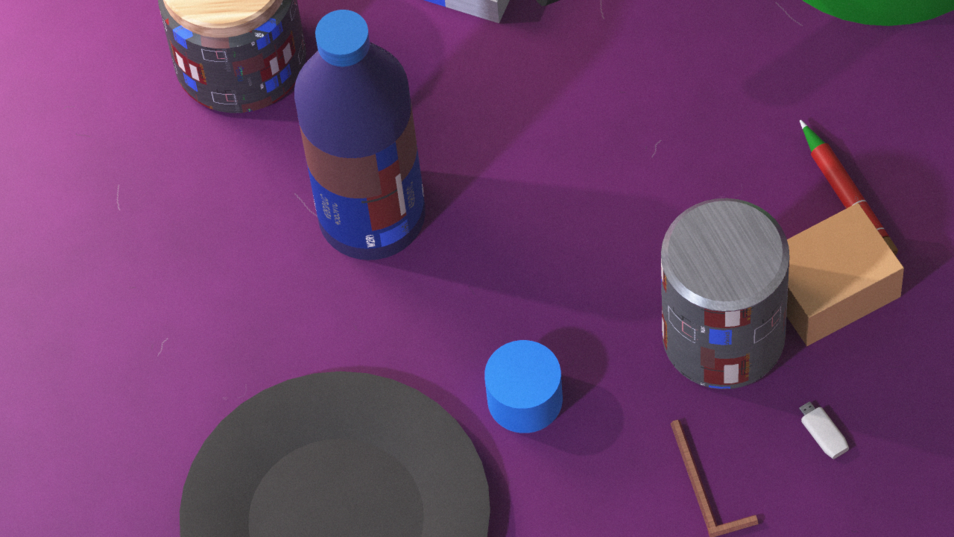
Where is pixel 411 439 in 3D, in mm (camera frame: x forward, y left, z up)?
(2092, 39, -102)

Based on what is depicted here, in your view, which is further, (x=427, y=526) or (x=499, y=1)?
(x=499, y=1)

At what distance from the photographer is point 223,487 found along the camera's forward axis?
2.083m

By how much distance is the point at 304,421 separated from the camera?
210.2cm

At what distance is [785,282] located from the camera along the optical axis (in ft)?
6.663

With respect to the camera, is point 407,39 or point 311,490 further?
point 407,39

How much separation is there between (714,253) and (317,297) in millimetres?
267

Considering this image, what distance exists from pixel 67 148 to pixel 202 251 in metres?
0.116

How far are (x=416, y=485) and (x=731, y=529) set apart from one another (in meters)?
0.188

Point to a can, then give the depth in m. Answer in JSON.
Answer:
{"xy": [724, 292], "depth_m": 2.014}

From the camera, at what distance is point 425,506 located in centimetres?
207.7

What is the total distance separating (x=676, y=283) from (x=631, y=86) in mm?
226

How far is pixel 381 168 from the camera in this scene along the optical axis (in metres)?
2.069

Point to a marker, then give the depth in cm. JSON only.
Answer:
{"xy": [841, 180], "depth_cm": 215.6}

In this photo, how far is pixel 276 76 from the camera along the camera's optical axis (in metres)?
2.190

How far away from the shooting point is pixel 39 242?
2180 mm

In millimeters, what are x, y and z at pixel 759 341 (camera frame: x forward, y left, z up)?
(2059, -166, -43)

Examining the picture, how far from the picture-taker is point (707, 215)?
203.8 cm
